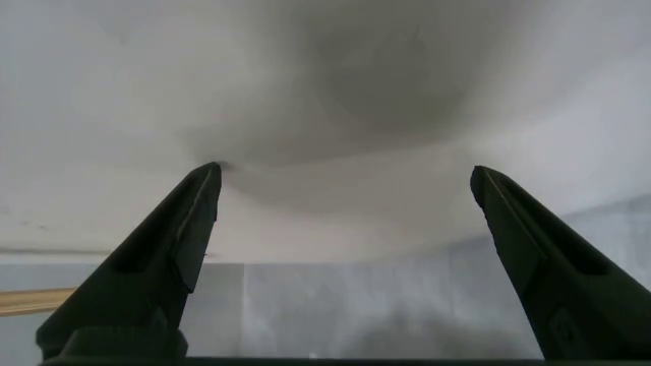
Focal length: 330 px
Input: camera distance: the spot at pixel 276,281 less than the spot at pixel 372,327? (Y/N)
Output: N
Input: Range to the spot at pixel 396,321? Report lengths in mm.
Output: about 671 mm
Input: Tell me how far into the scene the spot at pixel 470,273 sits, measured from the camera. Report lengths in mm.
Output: about 609 mm
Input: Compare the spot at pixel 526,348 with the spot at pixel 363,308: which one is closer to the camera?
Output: the spot at pixel 526,348
